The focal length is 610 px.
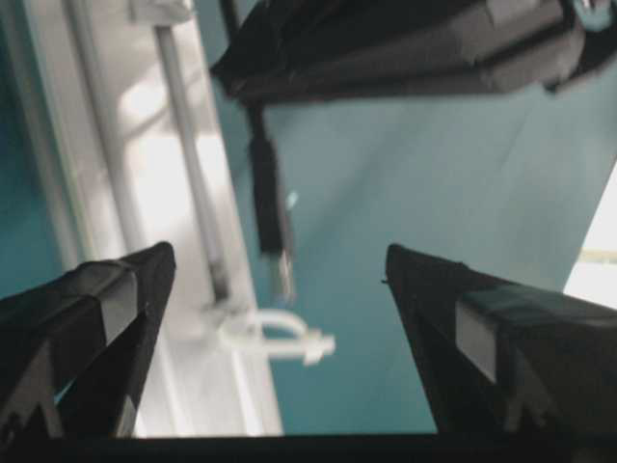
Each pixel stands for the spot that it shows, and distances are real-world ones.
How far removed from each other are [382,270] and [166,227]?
151 millimetres

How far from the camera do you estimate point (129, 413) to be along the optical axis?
130mm

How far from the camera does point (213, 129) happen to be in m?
0.223

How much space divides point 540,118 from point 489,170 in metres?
0.083

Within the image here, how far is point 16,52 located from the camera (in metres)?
0.192

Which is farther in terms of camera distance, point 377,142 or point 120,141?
point 377,142

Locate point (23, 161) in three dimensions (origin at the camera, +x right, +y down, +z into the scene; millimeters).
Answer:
(-91, -22, 204)

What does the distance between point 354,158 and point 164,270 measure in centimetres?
17.8

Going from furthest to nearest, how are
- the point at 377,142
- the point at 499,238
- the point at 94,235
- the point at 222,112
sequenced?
the point at 499,238 > the point at 377,142 > the point at 222,112 > the point at 94,235

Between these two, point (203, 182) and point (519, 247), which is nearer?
point (203, 182)

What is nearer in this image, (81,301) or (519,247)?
(81,301)

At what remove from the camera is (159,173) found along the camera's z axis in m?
0.210

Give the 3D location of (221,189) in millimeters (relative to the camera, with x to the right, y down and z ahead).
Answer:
(-28, -14, 226)

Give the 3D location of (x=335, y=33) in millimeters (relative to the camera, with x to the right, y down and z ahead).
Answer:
(10, -49, 155)

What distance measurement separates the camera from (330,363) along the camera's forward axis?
30.3 cm

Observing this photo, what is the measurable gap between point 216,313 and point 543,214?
12.62 inches

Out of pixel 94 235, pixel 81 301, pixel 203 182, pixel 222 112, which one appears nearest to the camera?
pixel 81 301

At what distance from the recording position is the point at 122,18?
19.8cm

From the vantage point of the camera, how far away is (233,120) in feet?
0.867

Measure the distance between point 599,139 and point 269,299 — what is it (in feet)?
1.257

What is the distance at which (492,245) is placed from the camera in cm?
40.7

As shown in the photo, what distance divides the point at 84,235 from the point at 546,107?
37.8 cm

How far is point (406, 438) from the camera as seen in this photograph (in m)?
0.072
